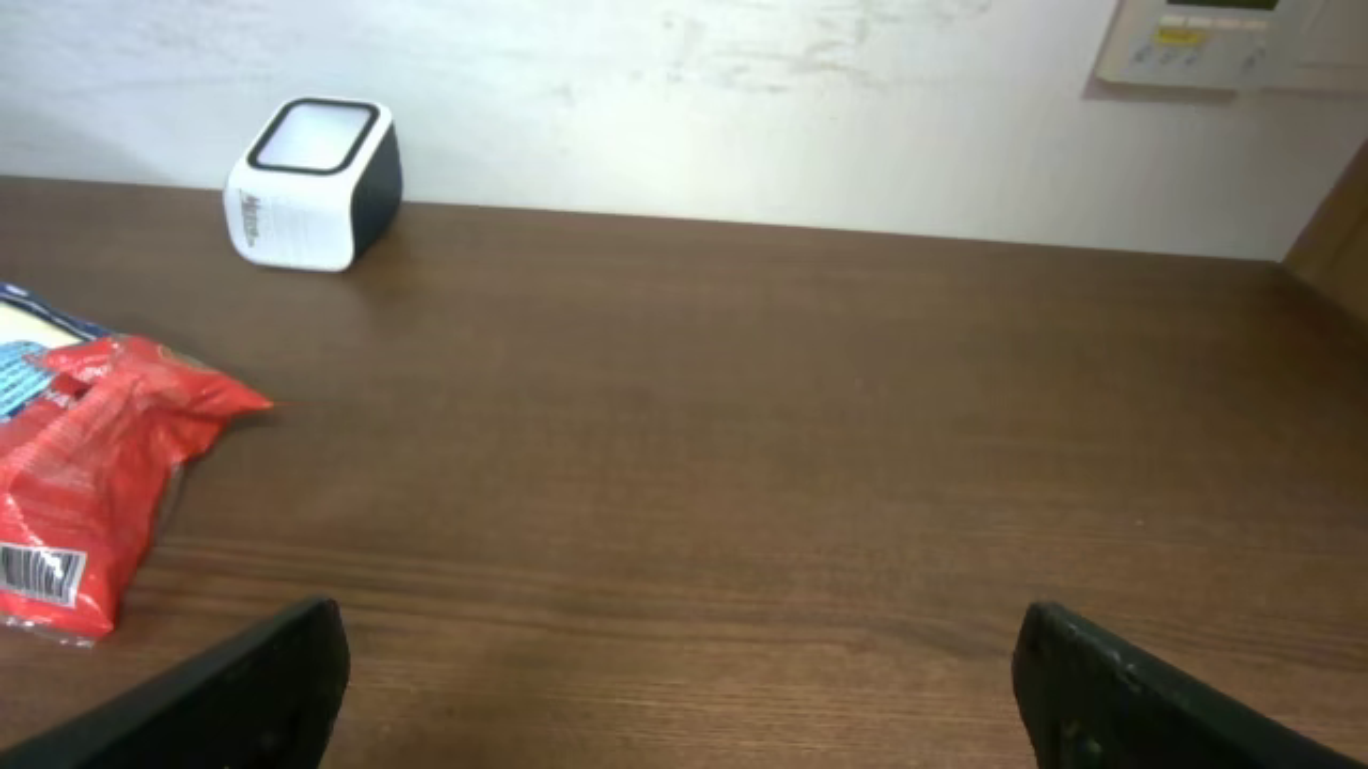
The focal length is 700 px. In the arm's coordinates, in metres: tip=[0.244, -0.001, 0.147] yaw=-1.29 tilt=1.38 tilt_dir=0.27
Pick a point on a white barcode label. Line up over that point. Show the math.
White barcode label: pixel (39, 569)
Where the gripper would land: below the image
Offset right in the image ≈ -0.225 m
Offset up in the image ≈ 0.103 m
Image right, in the arm's axes = (cos(yaw), sin(yaw)) = (cos(-1.29), sin(-1.29)) = (0.277, -0.961)
Image up, in the arm's axes = (-sin(yaw), cos(yaw)) = (0.961, 0.277)
Move = offset right × image right + offset up × image up = -0.225 × (0.277, -0.961) + 0.103 × (0.961, 0.277) = (0.037, 0.245) m
Target = tip + move = (0.244, -0.001) + (0.037, 0.245) = (0.281, 0.244) m
Distance to move = √(0.037² + 0.245²) = 0.248 m
Lined up already (within 0.02 m)? 0.248 ≥ 0.02, so no
